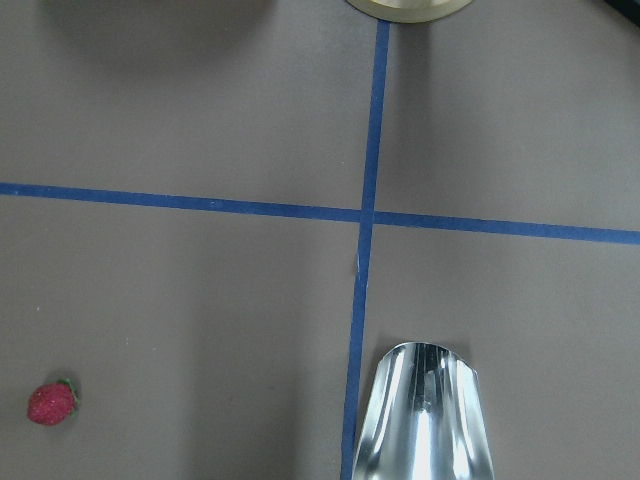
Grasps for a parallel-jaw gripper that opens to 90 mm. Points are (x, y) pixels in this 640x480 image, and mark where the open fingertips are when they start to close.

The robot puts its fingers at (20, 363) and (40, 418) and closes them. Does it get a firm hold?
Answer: No

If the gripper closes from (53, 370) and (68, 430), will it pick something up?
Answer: Yes

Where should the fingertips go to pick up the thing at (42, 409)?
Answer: [[47, 373], [69, 427]]

